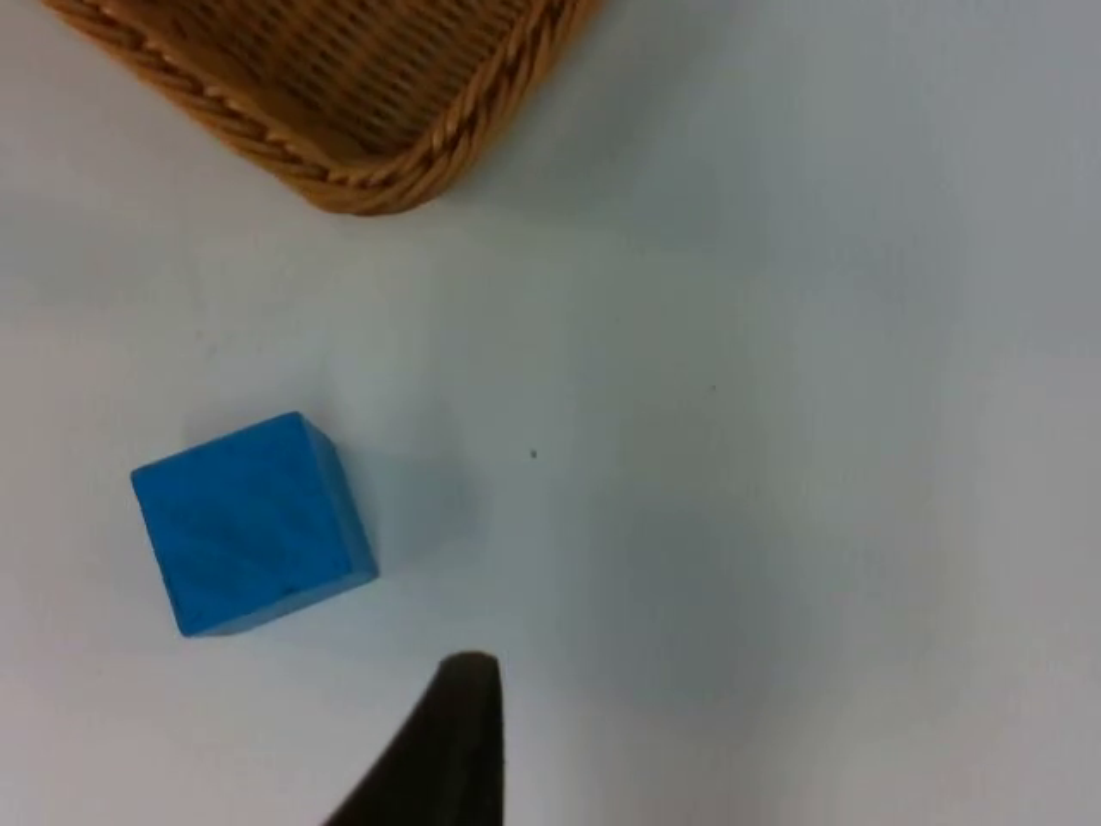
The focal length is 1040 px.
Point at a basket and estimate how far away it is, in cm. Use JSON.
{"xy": [365, 102], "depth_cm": 35.6}
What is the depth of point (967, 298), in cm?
35.6
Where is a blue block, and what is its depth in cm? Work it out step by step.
Pixel: (253, 525)
Opposite edges: (156, 560), (347, 492)
Size in the image = sqrt((347 - 156)**2 + (560 - 492)**2) = 203 px
Actual size ~ 5.8 cm
Depth = focal length * actual size / size in the image = 1040 * 5.8 / 203 = 29.7 cm
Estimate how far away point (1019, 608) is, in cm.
33.8
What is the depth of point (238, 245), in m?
0.360
